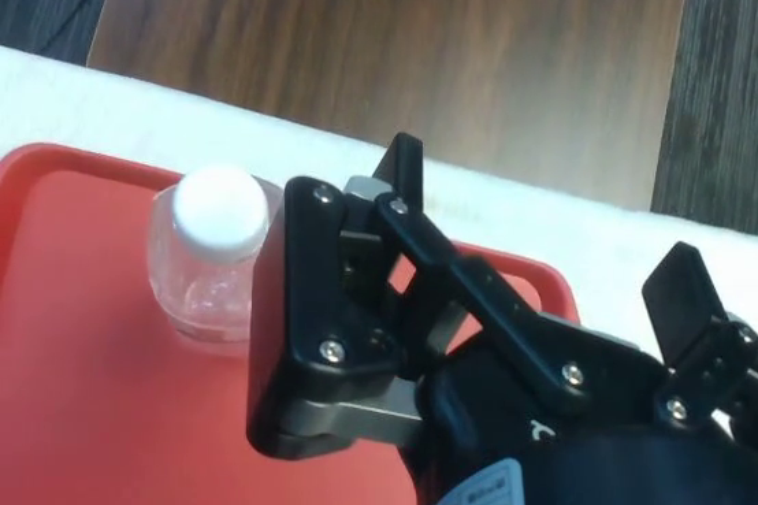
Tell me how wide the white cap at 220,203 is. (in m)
approx. 0.032 metres
